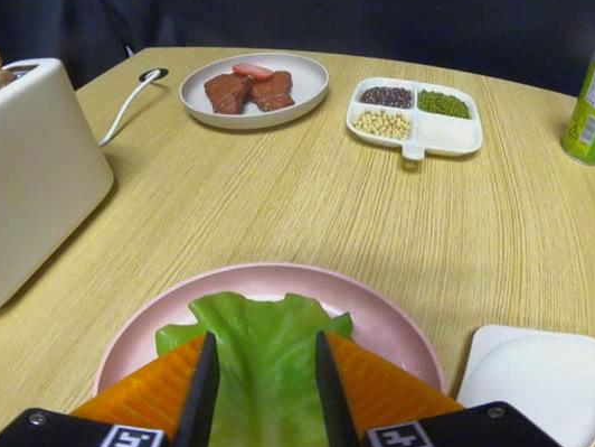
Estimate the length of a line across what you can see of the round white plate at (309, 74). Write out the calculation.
True size: about 20.9 cm
Edge pixels: (180, 98), (327, 83)
Apparent size = sqrt((327 - 180)^2 + (98 - 83)^2) = 148 px
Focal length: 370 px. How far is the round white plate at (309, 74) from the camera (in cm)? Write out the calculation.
Depth = focal length * true size / apparent size = 370 * 20.9 / 148 = 52.2 cm
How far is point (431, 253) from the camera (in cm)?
27.0
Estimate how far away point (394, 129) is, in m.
0.390
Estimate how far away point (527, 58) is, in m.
0.512
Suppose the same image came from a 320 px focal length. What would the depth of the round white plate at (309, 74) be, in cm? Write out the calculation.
Depth = focal length * true size / apparent size = 320 * 20.9 / 148 = 45.2 cm
